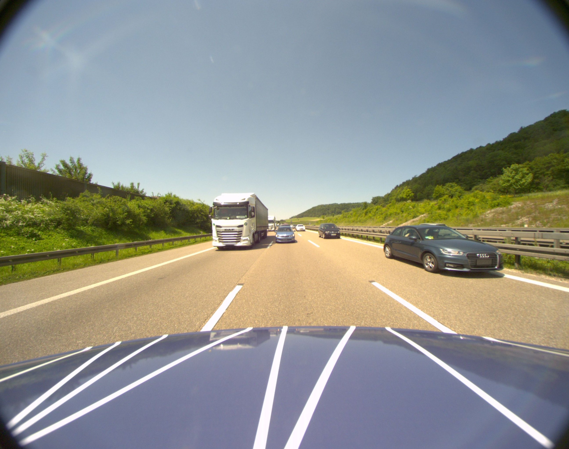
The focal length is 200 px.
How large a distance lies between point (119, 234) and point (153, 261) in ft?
26.7

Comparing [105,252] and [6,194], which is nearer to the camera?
[105,252]

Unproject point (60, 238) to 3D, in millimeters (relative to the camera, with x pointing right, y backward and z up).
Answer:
(-12575, -11183, -660)

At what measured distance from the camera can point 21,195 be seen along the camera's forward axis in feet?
41.2

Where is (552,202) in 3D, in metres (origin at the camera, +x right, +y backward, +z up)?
(36.62, -27.45, 3.31)

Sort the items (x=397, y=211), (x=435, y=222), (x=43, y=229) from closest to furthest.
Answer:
(x=43, y=229) → (x=435, y=222) → (x=397, y=211)

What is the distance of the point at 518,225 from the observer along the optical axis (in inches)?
1012

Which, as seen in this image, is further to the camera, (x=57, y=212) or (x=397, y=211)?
(x=397, y=211)

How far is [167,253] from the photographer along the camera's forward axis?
13.2m

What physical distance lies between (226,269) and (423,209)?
59.6 metres

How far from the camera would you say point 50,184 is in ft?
46.3

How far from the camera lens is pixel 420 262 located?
6368 mm

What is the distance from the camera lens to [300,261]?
8.96 metres

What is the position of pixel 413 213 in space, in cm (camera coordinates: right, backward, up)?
(3404, -5341, 356)

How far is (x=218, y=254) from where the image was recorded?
11.7 meters

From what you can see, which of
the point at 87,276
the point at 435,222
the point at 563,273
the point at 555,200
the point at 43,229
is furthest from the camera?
the point at 435,222

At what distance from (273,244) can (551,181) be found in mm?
100901

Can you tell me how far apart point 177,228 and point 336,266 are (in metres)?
22.8

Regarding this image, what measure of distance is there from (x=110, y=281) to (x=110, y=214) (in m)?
11.3

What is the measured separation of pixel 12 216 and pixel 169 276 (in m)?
10.4

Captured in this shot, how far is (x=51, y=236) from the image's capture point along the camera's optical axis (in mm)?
10952

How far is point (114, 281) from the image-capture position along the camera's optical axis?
6.45 m

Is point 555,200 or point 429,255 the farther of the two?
point 555,200
